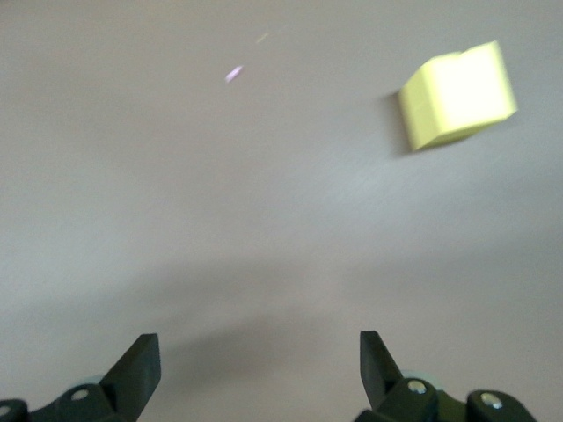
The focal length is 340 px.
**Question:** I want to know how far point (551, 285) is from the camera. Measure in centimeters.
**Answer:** about 32.3cm

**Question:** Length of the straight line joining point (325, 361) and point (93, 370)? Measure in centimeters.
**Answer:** about 22.0cm

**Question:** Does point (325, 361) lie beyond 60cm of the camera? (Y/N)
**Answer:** N

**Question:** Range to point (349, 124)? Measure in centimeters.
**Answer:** about 33.2cm

